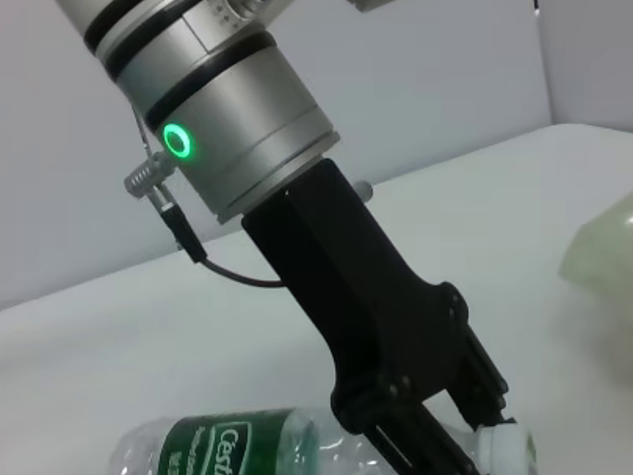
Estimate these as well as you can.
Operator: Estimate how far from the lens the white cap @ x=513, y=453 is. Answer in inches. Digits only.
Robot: 14.7
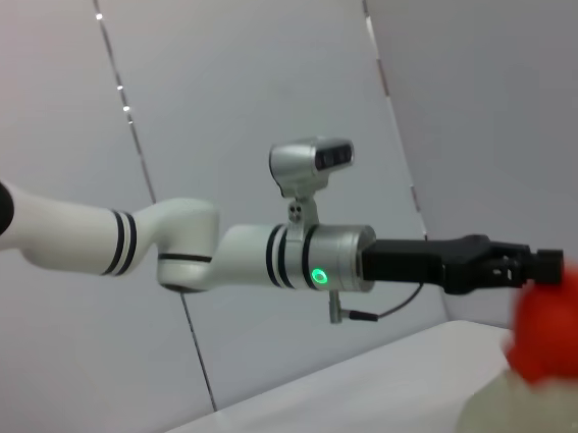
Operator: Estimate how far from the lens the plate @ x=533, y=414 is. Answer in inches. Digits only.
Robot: 21.8
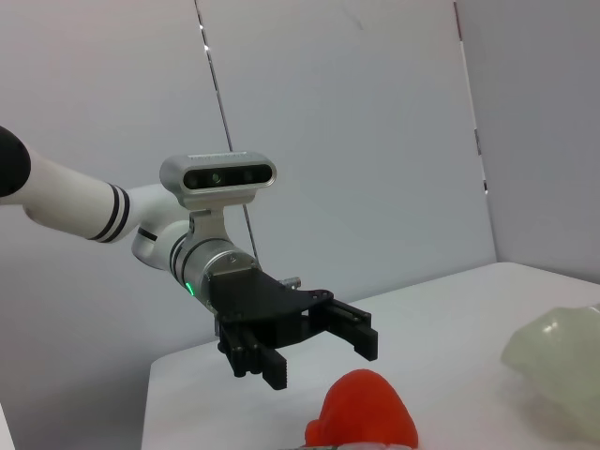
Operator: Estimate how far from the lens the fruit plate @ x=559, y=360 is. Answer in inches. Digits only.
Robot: 20.2
